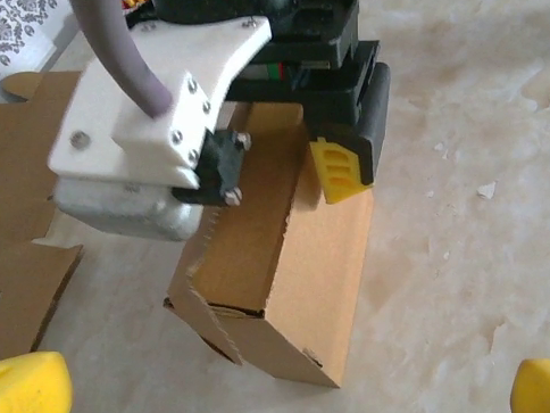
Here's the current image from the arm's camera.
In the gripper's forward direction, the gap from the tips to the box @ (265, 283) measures 9.0 cm.
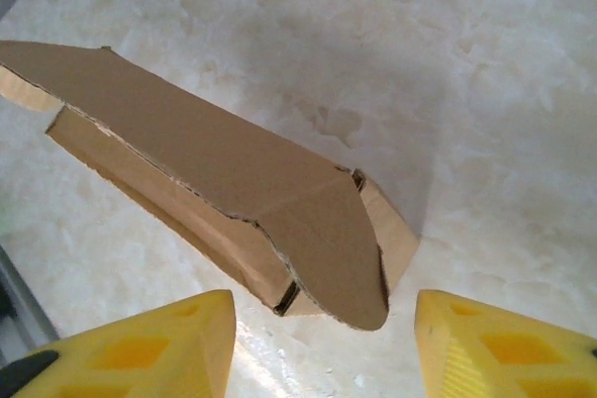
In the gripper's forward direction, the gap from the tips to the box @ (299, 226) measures 1.4 cm.
